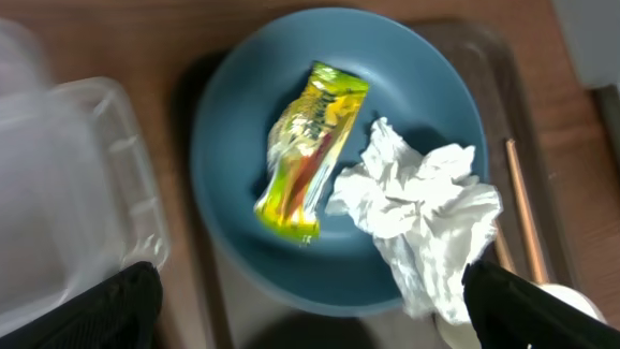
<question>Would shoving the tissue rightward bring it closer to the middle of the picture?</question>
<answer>No.</answer>
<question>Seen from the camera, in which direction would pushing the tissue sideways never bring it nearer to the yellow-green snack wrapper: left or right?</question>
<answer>Right.</answer>
